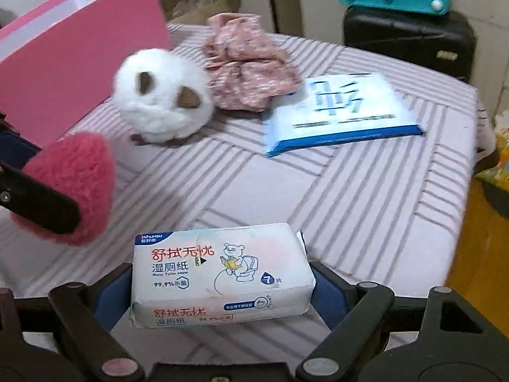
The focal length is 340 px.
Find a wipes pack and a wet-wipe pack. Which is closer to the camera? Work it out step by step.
Wipes pack: pixel (342, 107), depth ≈ 24.7 cm
Wet-wipe pack: pixel (205, 276), depth ≈ 13.7 cm
Compare the depths: 13.7 < 24.7
Closer: wet-wipe pack
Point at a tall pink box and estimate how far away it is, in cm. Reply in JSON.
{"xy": [47, 68], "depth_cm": 28.5}
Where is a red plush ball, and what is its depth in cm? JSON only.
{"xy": [78, 167], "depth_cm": 15.2}
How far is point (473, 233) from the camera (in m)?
0.801
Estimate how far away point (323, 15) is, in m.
0.937
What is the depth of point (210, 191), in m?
0.236
